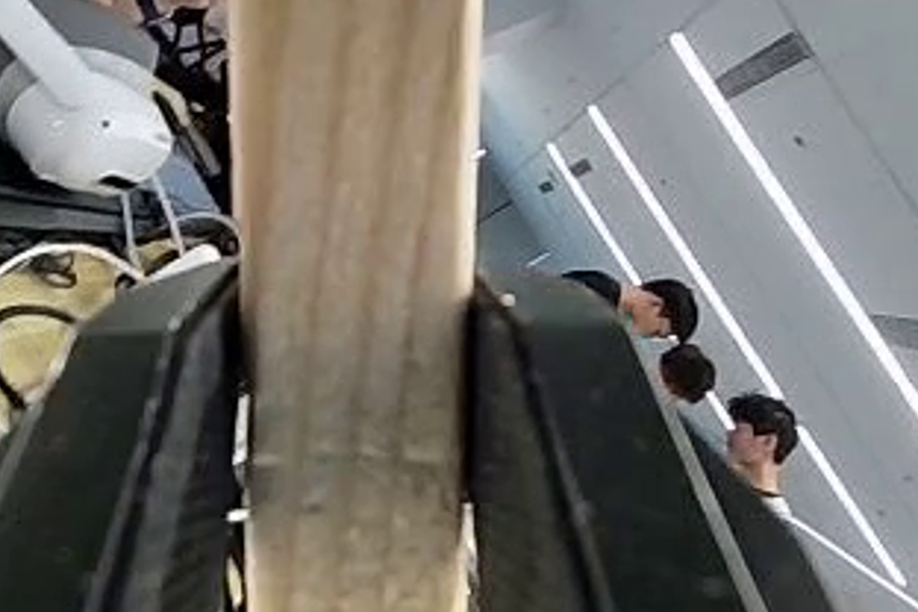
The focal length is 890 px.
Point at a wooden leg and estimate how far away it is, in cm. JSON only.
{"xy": [351, 204], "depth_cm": 8.9}
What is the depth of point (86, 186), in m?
0.593
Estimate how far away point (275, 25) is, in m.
0.086
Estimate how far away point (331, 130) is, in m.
0.088
